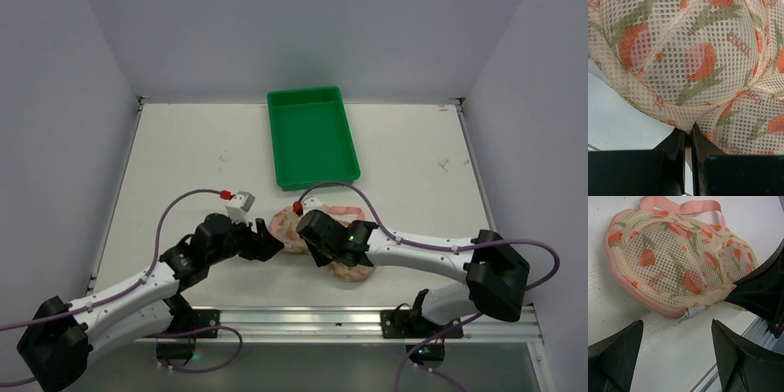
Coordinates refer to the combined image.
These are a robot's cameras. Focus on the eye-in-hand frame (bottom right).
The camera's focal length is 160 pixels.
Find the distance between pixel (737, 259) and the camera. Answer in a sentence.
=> From the viewpoint of this photo, pixel (737, 259) is 25.7 centimeters away.
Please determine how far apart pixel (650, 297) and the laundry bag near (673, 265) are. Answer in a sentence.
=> The vector from pixel (650, 297) to the laundry bag near (673, 265) has a length of 4.0 centimeters.
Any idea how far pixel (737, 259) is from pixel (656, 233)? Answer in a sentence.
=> Taking depth into account, pixel (737, 259) and pixel (656, 233) are 14.3 centimeters apart.
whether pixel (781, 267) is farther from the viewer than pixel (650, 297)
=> no
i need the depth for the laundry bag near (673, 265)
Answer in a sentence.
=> The image puts the laundry bag near (673, 265) at a depth of 16.5 centimeters.
